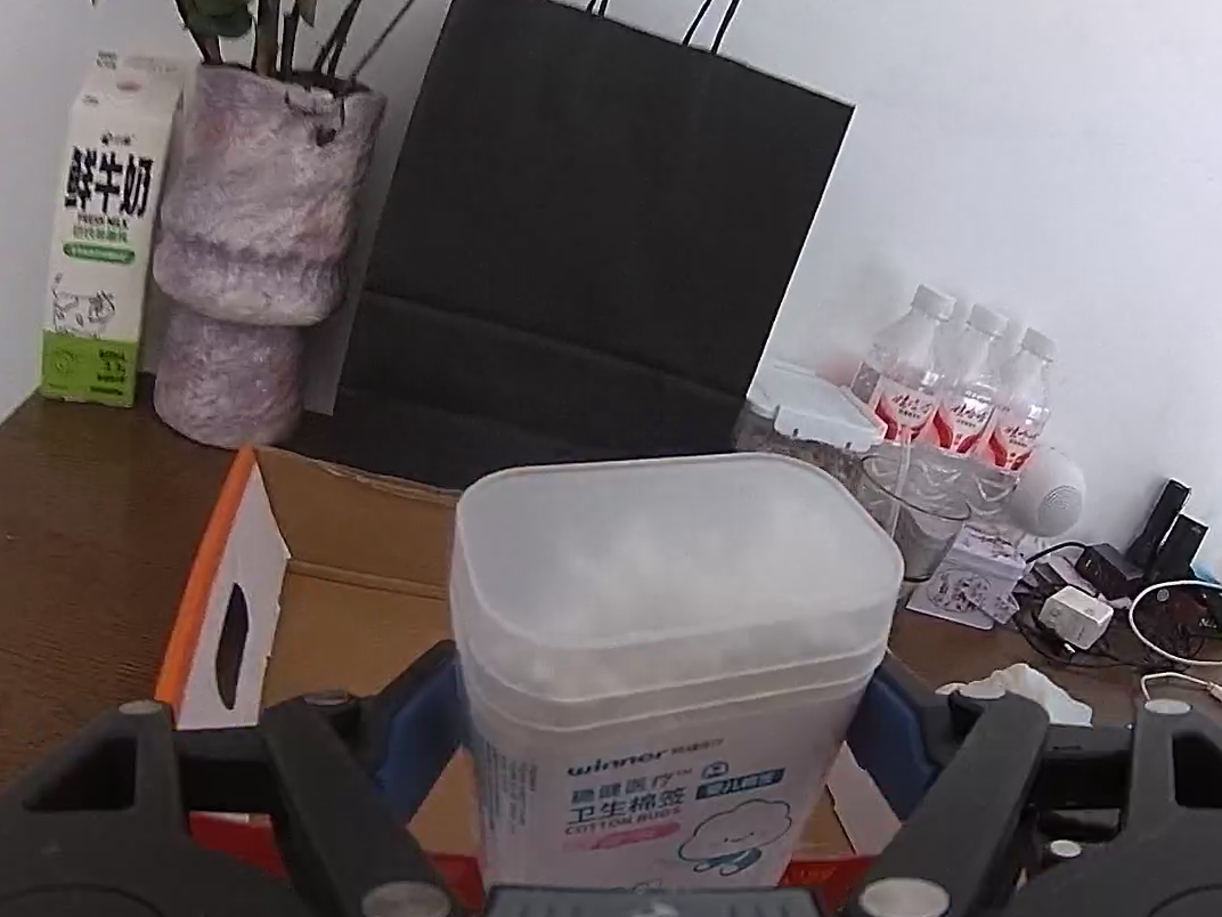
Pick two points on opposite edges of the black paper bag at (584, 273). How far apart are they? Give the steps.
Real size ≈ 25.0 cm
Endpoints: (384, 209), (768, 332)
Apparent size = √((768 - 384)² + (332 - 209)²) = 403 px
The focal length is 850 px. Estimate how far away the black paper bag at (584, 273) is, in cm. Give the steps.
Distance = focal length · real size / apparent size = 850 · 25.0 / 403 = 52.7 cm
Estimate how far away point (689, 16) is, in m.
0.555
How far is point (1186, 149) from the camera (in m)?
0.662
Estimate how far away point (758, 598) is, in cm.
11.4
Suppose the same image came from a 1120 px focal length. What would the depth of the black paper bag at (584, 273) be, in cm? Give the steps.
Distance = focal length · real size / apparent size = 1120 · 25.0 / 403 = 69.5 cm
